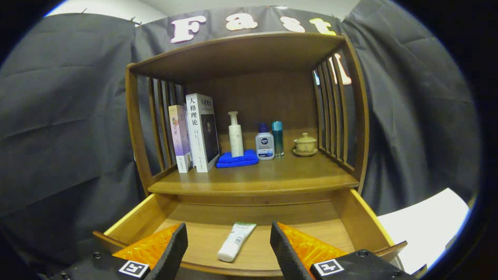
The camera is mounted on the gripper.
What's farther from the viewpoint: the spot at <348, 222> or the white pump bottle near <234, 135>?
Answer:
The white pump bottle near <234, 135>
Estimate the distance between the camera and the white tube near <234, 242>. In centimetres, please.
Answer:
27.6 cm
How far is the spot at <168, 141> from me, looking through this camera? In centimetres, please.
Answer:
51.4 cm
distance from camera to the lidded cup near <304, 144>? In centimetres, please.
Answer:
55.6 cm
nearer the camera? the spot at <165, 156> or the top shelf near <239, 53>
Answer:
The top shelf near <239, 53>
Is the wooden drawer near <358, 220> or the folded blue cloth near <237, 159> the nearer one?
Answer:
The wooden drawer
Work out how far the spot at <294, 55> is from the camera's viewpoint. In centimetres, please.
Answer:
44.9 cm
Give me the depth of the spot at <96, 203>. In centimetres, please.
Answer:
57.6 cm
